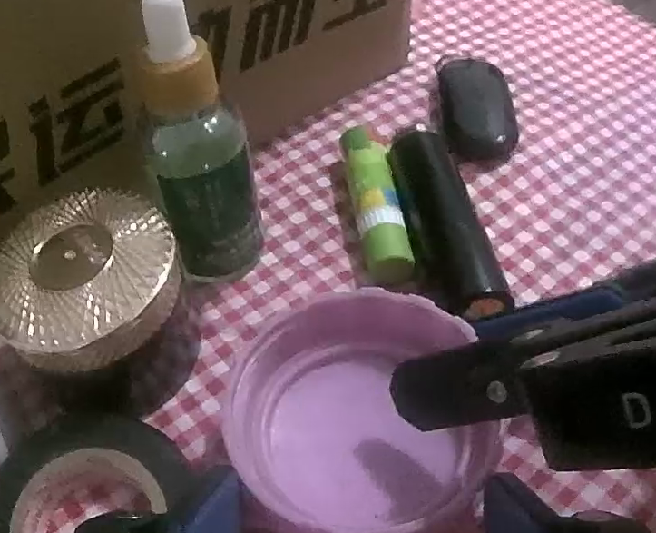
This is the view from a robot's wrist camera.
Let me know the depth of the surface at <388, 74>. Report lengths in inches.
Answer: 12 inches.
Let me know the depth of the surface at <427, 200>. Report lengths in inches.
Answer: 9 inches.
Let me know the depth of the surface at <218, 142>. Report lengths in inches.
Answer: 7 inches.
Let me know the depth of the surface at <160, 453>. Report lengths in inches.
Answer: 7 inches.
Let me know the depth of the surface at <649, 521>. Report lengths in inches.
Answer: 6 inches.
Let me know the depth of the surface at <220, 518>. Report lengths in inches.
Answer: 5 inches.
